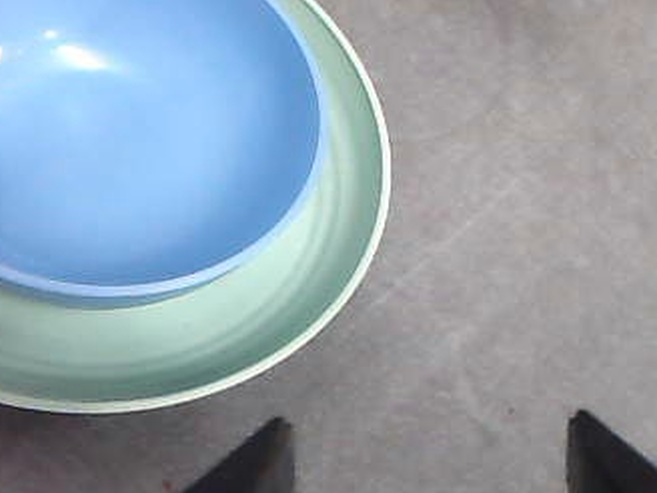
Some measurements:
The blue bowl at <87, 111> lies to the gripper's left.
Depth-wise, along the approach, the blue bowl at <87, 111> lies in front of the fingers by 21 centimeters.
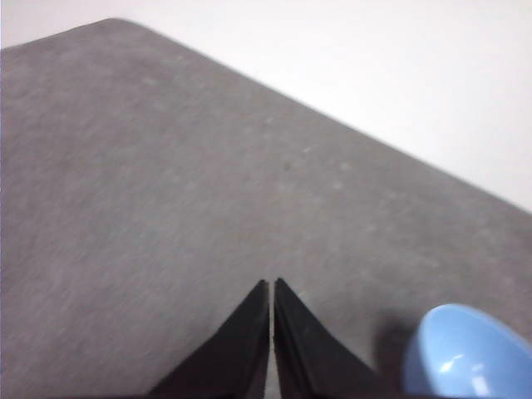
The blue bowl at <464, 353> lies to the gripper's right.
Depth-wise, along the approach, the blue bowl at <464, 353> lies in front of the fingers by 14 centimeters.
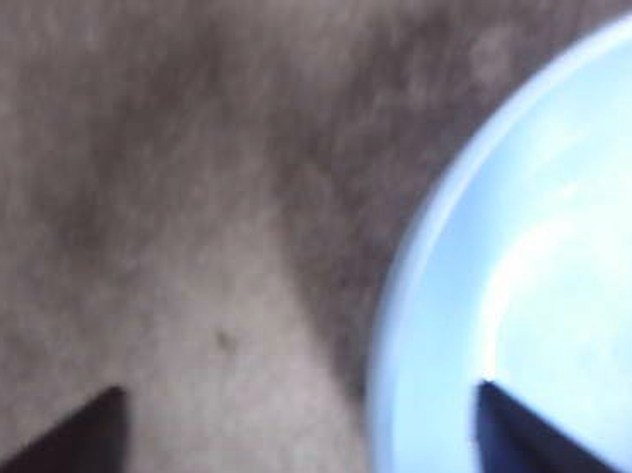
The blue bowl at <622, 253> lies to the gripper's right.
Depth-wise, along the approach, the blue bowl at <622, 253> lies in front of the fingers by 5 centimeters.
